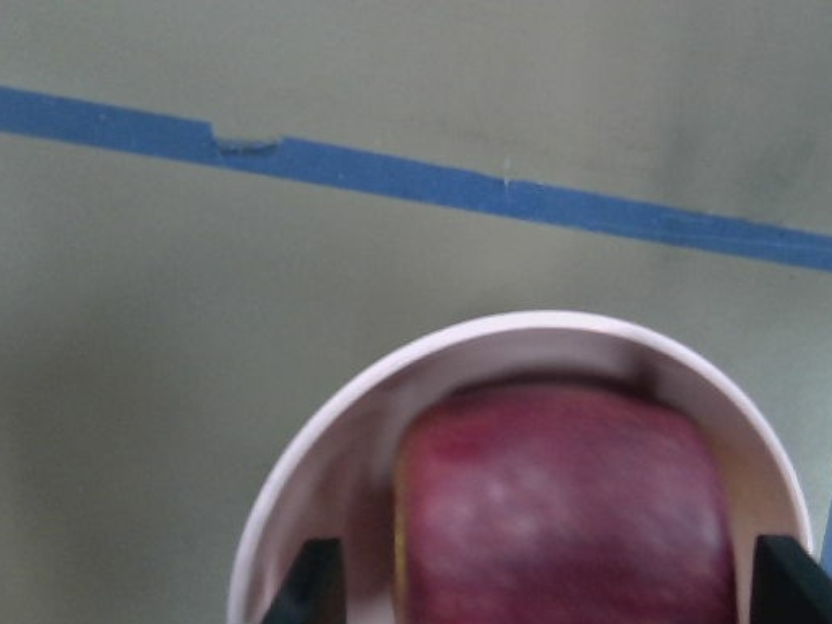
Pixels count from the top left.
With respect to the gripper tips, the lateral displacement of the apple at pixel (566, 611) is 3 millimetres right.
Along the camera's viewing axis, the apple at pixel (566, 611) is 142 millimetres out.
